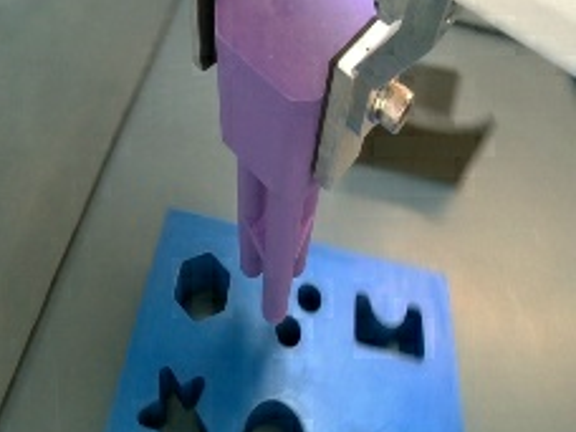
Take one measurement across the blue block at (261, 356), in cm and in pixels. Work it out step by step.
True span ≈ 22.7 cm
Edge pixels: (130, 356), (453, 356)
Apparent span = 453 − 130 = 323 px
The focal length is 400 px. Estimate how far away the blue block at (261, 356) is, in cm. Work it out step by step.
Depth = focal length × true span / apparent span = 400 × 22.7 / 323 = 28.1 cm
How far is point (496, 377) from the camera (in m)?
0.32
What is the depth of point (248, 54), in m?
0.14
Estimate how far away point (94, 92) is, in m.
0.41
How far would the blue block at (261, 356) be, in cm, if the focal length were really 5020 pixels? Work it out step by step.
Depth = focal length × true span / apparent span = 5020 × 22.7 / 323 = 352.8 cm
